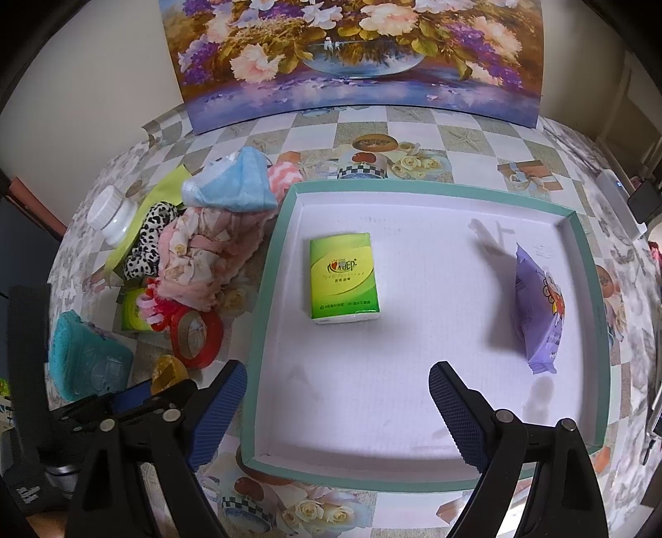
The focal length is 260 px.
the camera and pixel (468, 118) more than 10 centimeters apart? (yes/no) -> Yes
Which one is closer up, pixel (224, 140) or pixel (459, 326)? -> pixel (459, 326)
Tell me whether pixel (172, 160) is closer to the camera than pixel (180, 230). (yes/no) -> No
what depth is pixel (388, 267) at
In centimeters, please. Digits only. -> 20.0
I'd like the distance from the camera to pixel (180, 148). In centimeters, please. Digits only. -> 35.0
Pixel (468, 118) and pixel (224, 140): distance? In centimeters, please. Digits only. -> 37.0
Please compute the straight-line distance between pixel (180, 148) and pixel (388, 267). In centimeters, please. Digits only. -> 43.5
